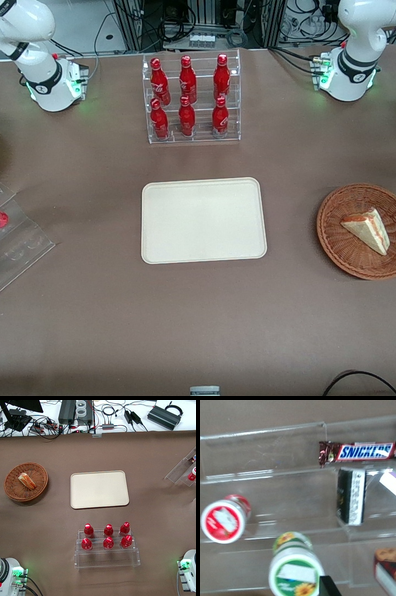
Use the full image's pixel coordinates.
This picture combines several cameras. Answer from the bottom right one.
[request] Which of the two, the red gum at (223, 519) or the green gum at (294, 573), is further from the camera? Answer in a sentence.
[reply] That would be the red gum.
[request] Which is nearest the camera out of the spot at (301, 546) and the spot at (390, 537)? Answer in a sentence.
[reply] The spot at (301, 546) is nearer.
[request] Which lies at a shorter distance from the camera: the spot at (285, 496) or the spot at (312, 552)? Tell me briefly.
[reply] Looks like the spot at (312, 552).
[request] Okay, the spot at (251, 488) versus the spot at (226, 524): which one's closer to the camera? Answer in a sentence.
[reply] The closer one is the spot at (226, 524).
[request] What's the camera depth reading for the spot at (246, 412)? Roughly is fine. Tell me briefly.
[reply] Approximately 412mm.
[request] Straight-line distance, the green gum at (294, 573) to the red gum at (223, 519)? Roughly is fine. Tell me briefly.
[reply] Around 112mm.
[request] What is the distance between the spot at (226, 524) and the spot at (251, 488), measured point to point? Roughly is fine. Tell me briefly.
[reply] Close to 171mm.
